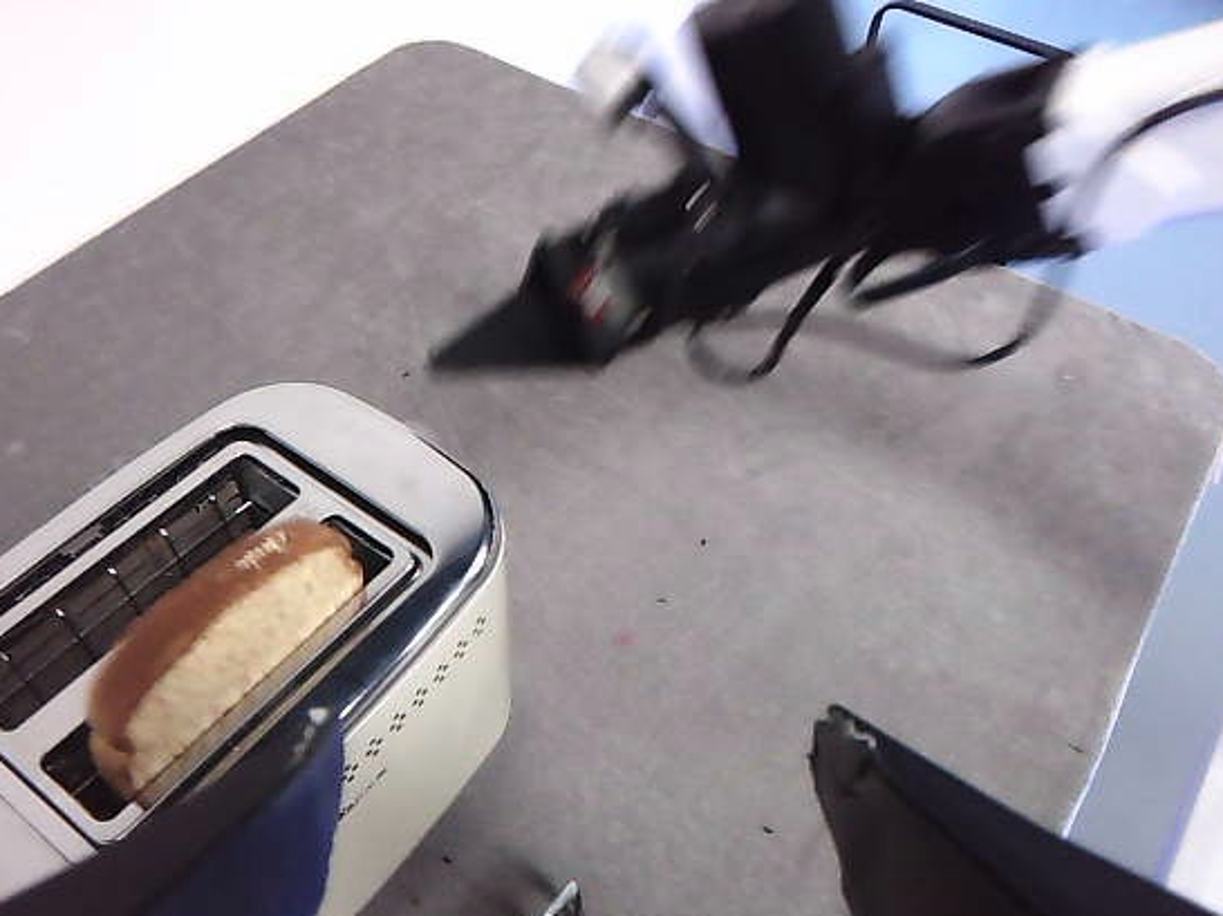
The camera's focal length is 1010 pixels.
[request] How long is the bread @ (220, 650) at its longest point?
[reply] 11.1 cm
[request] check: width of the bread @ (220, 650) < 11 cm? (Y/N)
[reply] Y
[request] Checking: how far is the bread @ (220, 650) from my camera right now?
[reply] 34.6 cm
